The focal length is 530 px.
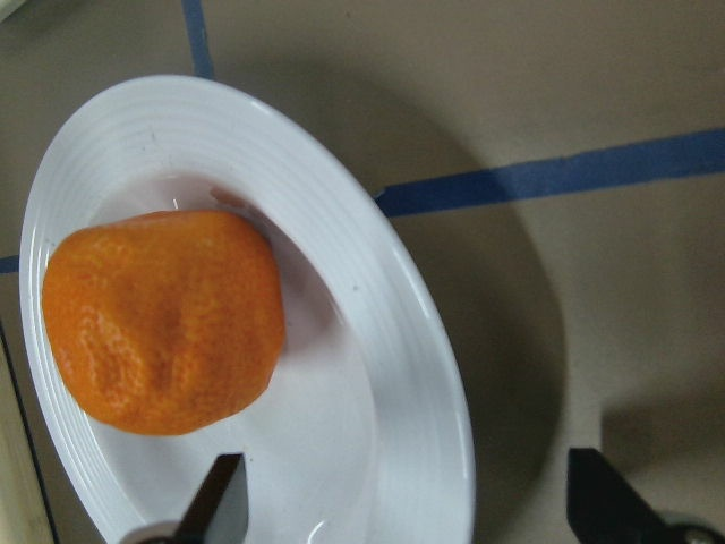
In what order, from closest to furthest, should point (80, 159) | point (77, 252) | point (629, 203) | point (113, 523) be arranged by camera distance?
point (629, 203) → point (77, 252) → point (80, 159) → point (113, 523)

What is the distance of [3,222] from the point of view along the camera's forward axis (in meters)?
0.32

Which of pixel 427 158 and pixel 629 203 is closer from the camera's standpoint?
pixel 629 203

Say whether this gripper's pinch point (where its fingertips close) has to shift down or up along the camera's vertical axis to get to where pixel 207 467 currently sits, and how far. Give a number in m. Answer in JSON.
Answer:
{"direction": "down", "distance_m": 0.033}

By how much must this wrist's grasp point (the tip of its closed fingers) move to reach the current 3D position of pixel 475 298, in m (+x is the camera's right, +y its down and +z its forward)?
(0.022, -0.049, 0.003)

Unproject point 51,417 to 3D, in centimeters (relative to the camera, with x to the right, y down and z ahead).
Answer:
(-15.3, 7.1, 25.7)

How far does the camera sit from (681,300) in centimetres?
13.3

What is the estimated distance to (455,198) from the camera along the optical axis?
0.16 metres

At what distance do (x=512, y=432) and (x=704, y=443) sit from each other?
0.169ft

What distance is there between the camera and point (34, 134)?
0.28 m

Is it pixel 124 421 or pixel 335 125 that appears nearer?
pixel 124 421

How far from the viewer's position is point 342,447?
19.9 centimetres

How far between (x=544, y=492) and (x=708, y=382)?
0.197 feet

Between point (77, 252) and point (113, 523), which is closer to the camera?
point (77, 252)

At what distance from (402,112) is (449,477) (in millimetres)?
108

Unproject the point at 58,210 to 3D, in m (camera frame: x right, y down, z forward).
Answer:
(-0.131, -0.026, 0.224)

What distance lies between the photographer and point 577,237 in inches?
5.65

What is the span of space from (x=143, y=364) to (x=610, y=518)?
12.6cm

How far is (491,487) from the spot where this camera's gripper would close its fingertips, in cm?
3.6

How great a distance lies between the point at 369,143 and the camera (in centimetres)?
17.2

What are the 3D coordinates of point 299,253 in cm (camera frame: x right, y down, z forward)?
(-2.2, -0.6, 18.0)

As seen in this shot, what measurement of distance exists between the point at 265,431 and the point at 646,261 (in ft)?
0.52

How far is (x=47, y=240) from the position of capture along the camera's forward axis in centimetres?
23.2

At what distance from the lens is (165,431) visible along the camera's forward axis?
160 millimetres

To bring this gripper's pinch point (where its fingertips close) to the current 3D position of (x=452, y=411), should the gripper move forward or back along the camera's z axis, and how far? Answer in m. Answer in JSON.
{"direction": "back", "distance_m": 0.023}

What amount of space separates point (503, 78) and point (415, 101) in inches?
1.08

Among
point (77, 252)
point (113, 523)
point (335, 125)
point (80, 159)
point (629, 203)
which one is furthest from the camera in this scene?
point (113, 523)
